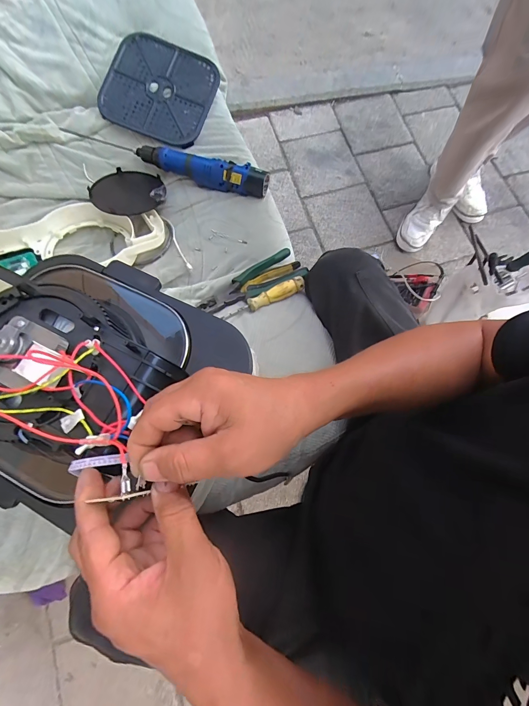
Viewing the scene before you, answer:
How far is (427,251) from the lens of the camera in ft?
3.445

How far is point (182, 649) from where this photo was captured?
0.199 meters

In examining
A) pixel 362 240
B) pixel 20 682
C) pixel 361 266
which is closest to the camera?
pixel 361 266

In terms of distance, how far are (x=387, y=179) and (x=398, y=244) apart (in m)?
0.269

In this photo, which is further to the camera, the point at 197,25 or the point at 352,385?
the point at 197,25

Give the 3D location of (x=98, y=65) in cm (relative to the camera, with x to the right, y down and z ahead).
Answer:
(-33.7, -58.4, 65.5)

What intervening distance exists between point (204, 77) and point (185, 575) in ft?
2.793

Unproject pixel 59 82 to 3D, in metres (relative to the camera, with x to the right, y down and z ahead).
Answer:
(-0.409, -0.538, 0.642)

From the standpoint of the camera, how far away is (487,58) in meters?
0.670

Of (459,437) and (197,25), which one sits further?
(197,25)

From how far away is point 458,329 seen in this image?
1.131ft

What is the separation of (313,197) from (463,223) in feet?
1.642

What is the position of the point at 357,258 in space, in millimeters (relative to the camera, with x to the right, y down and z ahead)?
(148, -150, 509)

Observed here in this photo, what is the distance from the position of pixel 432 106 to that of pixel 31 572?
1.696 m

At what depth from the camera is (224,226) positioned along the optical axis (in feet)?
2.029

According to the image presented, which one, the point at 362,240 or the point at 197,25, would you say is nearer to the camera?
the point at 197,25

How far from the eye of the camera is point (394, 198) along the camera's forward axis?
110.7 cm

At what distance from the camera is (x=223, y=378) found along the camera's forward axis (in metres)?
0.239

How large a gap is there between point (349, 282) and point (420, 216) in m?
0.708

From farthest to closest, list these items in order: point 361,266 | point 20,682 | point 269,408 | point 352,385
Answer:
point 20,682, point 361,266, point 352,385, point 269,408

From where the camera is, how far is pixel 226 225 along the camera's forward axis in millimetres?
619

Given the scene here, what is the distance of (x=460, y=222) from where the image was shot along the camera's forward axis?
1.053m

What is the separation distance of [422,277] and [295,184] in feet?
1.793
